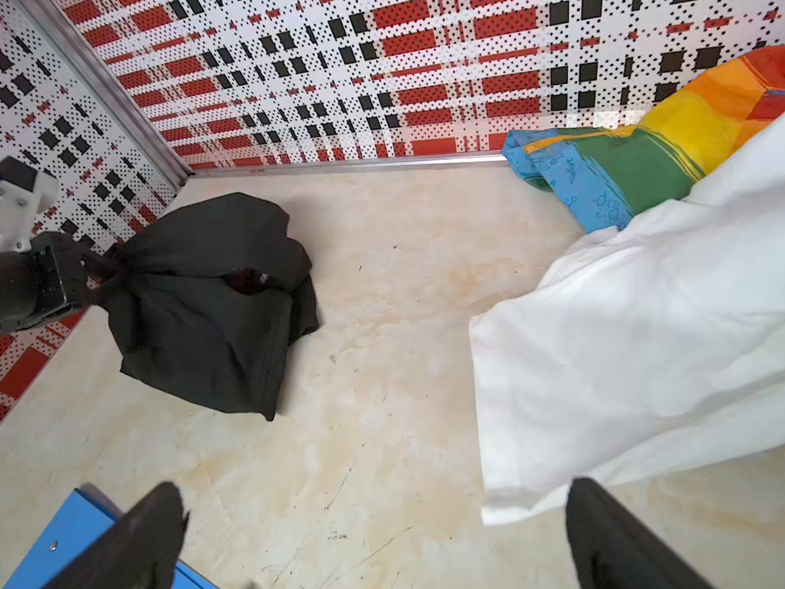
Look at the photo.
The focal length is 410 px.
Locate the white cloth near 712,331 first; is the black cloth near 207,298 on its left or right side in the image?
left
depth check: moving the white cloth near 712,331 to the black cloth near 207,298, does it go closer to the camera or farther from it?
farther
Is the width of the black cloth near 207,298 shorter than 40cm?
Yes.
